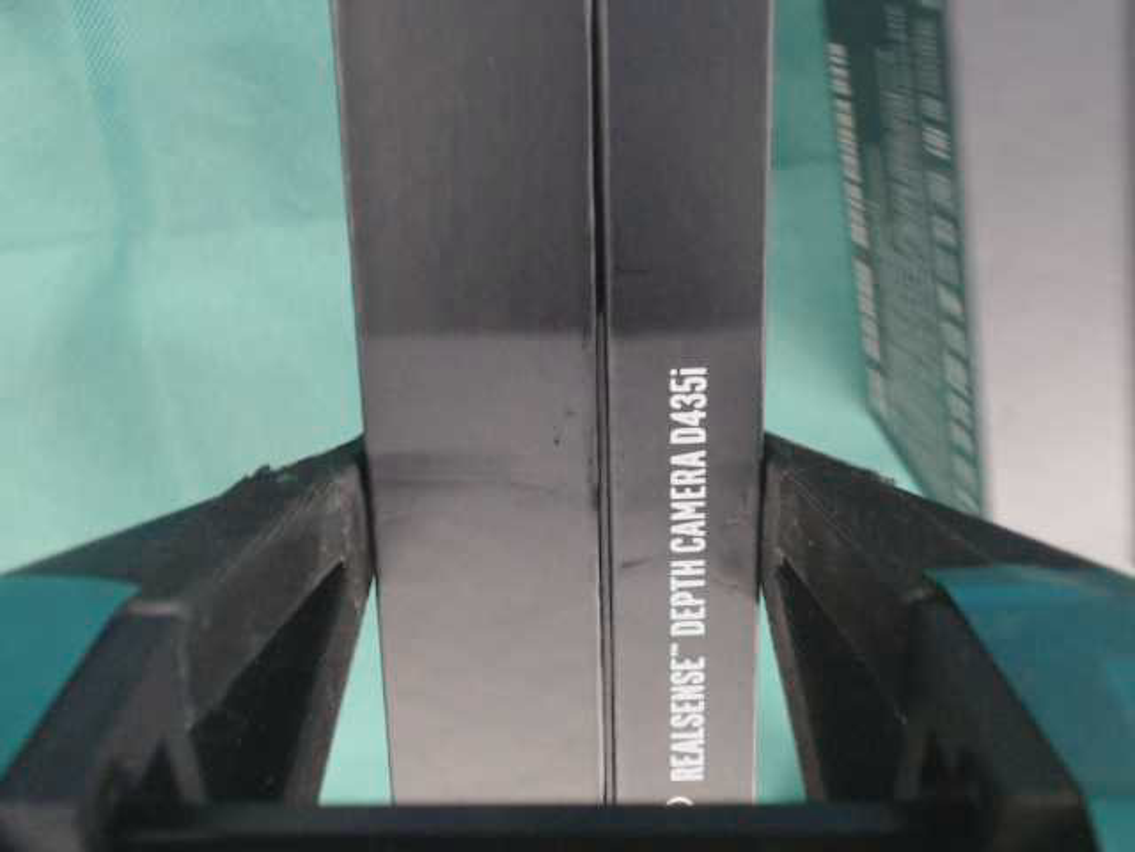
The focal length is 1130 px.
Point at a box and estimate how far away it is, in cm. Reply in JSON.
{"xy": [559, 444], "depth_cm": 14.6}
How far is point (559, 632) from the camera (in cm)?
15.2
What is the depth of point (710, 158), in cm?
13.8
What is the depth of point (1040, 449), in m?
0.247
